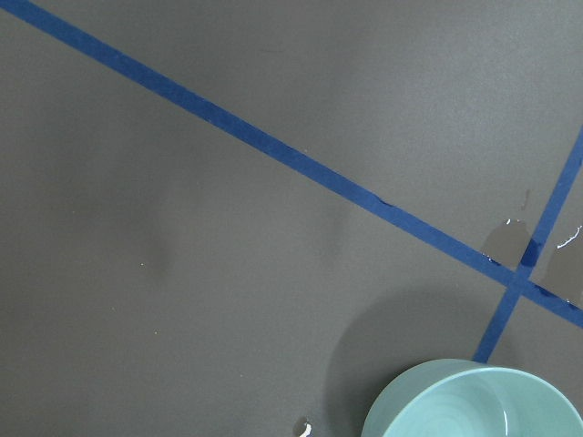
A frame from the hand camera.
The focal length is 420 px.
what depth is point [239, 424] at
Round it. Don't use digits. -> Twenty-three centimetres
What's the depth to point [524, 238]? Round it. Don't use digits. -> Twenty-five centimetres
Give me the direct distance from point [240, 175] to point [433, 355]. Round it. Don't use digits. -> Fifteen centimetres
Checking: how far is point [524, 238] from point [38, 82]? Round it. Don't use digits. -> Twenty-eight centimetres
